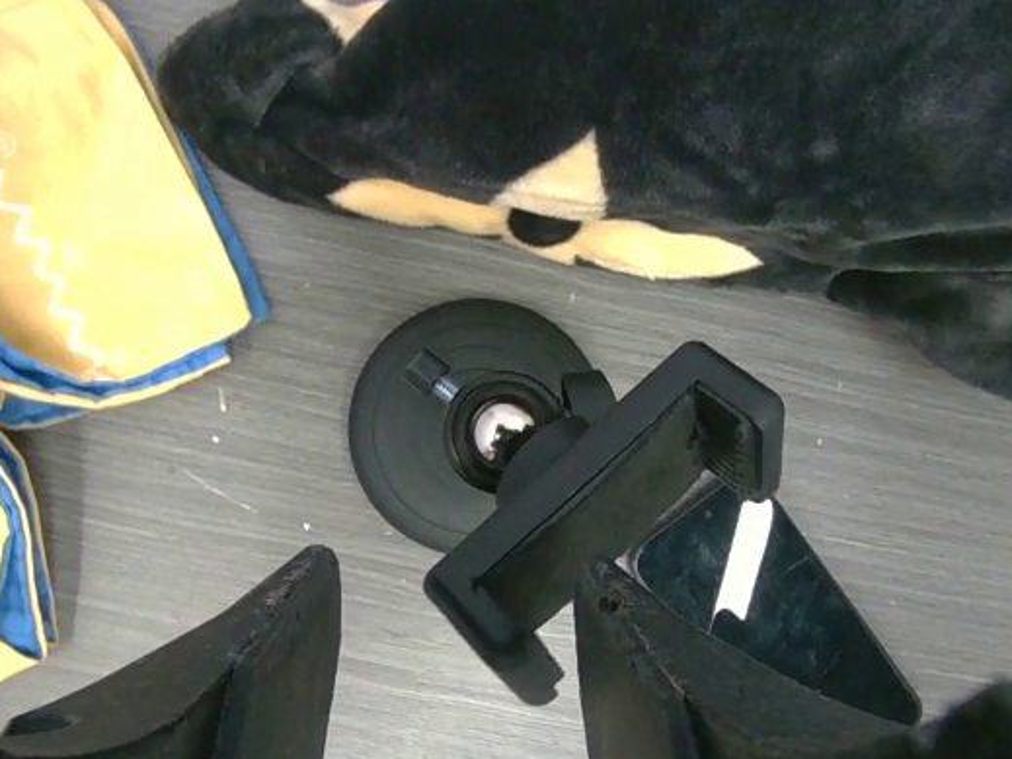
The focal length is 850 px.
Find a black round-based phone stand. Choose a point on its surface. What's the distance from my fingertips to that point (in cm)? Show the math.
Where the fingertips would meet: at (453, 575), depth: about 14.9 cm
Black round-based phone stand: at (459, 381), depth: about 36.1 cm
Forward = object depth - fingertip depth = 36.1 - 14.9 = 21.2 cm
Right of the fingertips: about -0.1 cm
Down from the fingertips: about -5.7 cm
Straight-line distance = sqrt(forward^2 + right^2 + down^2) = sqrt(21.2^2 + (-0.1)^2 + (-5.7)^2) = 22.0 cm
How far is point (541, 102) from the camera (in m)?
0.251
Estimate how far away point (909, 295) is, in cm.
33.1
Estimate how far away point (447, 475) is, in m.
0.364
